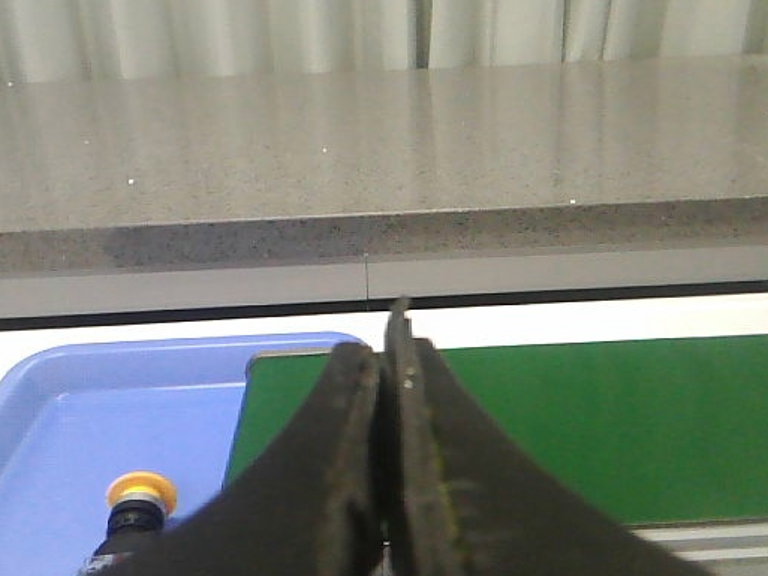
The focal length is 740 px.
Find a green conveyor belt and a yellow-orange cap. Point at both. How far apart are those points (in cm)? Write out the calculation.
Green conveyor belt: at (731, 427), depth ~ 38.6 cm
Yellow-orange cap: at (138, 482), depth ~ 41.4 cm
Offset in the image plane ~ 31.9 cm
Depth offset = 41.4 - 38.6 = 2.8 cm
Distance = sqrt(offset in the image plane**2 + depth offset**2) = sqrt(31.9**2 + 2.8**2) = 32.0 cm
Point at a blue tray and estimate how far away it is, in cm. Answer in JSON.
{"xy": [2, 527], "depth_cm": 42.6}
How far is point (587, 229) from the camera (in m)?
0.620
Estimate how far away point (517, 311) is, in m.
0.638
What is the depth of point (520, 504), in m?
0.067
